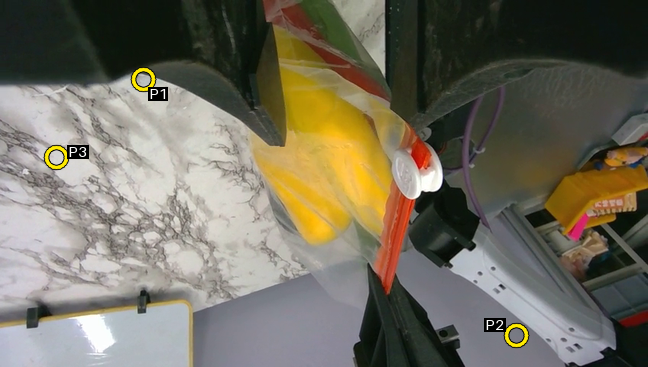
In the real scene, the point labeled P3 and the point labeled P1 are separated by 13.5 centimeters, point to point.
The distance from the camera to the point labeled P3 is 33.8 centimeters.
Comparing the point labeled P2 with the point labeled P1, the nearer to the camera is the point labeled P1.
